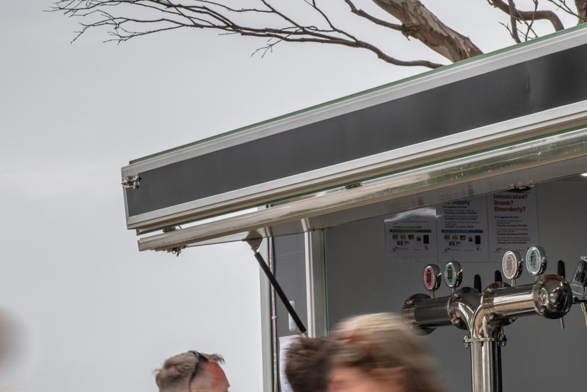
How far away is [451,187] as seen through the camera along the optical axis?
560 centimetres

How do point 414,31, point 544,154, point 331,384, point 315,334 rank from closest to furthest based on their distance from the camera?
point 331,384, point 544,154, point 315,334, point 414,31

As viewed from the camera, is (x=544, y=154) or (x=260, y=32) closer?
(x=544, y=154)

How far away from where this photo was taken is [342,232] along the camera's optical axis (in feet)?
24.7

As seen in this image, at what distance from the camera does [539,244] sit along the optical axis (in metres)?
7.73

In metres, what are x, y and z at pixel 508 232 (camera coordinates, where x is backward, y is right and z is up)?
(-7.76, 1.10, -0.19)

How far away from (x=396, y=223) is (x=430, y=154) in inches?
82.7

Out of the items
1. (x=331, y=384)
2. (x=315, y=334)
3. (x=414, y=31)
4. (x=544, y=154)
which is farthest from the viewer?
(x=414, y=31)

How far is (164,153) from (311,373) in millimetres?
2438

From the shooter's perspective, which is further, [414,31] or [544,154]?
[414,31]

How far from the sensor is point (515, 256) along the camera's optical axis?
719 centimetres

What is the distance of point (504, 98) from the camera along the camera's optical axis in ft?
17.2

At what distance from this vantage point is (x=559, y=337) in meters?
7.87

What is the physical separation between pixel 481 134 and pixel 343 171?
867 millimetres

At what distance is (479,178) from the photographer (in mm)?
5438

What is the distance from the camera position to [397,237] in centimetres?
765

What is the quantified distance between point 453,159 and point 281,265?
7.59ft

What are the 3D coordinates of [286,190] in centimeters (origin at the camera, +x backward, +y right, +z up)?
(-640, -3, 2)

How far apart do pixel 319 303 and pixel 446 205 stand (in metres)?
0.87

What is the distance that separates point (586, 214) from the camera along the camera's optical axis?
25.6 ft

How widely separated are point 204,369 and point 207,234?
1.79 metres

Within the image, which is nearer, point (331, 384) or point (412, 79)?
point (331, 384)

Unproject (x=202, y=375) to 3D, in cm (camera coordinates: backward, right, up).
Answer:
(-534, -32, -64)
